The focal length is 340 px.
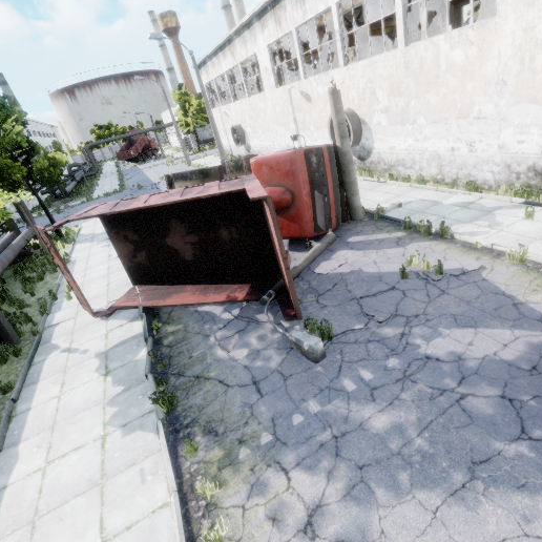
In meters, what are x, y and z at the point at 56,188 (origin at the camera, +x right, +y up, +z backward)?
(-28.52, 11.04, -45.82)

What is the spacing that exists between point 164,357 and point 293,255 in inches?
208

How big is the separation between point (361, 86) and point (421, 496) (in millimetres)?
16687

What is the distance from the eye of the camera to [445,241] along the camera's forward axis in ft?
31.6

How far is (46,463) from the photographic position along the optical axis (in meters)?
6.28

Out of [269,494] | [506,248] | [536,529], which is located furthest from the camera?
[506,248]

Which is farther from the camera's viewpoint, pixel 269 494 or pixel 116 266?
pixel 116 266

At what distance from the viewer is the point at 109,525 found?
4974 millimetres

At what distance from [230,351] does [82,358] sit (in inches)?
168

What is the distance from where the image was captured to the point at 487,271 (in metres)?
7.86

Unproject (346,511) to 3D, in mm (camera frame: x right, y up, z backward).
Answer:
(963, -3047, -4297)

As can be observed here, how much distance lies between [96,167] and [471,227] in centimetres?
5824

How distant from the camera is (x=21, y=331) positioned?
1100cm

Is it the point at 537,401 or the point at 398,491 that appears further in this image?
the point at 537,401

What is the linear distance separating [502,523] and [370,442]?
5.61 ft

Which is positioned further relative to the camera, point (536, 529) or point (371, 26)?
point (371, 26)

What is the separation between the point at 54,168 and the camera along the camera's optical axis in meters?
21.6

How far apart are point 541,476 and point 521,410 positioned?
0.96 metres

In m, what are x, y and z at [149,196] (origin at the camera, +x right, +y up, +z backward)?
(-3.49, 2.15, -9.83)

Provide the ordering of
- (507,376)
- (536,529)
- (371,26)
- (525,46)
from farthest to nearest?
(371,26) > (525,46) > (507,376) > (536,529)

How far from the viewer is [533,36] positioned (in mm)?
9051

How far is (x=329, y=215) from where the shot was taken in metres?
11.6

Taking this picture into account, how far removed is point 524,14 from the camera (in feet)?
29.6
